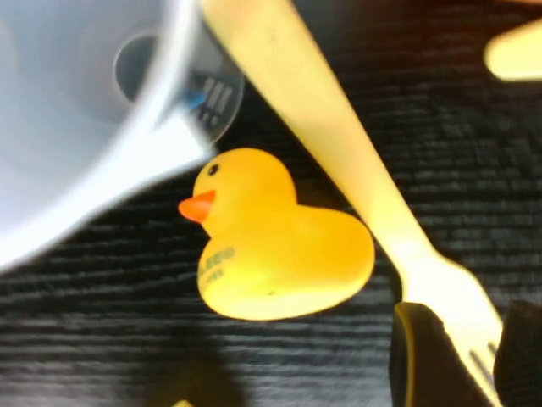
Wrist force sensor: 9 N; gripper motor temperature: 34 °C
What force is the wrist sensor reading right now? 9 N
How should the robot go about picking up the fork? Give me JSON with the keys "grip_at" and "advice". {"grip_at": "handle", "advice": "Close the jaws gently around the handle and lift slowly, without bumping the things beside it."}
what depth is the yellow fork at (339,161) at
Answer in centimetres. 15.9
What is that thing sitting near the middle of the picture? A toy duck
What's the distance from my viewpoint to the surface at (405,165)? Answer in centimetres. 16.4
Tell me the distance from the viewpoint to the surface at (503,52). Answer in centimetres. 16.1
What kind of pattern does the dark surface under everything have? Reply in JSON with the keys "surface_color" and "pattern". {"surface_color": "black", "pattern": "streaky lines, like wood grain"}
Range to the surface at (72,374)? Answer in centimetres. 16.9
